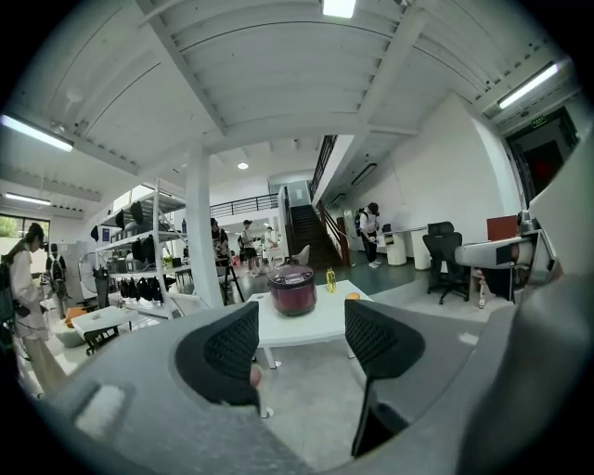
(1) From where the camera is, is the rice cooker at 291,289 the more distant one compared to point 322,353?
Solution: no
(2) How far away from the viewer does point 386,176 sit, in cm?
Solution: 297.3cm.
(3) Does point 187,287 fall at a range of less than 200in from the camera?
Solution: yes
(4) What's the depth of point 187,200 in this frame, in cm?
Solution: Approximately 146.7cm.
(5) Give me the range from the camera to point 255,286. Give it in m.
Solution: Looks like 3.051m.
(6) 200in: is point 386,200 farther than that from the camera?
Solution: no
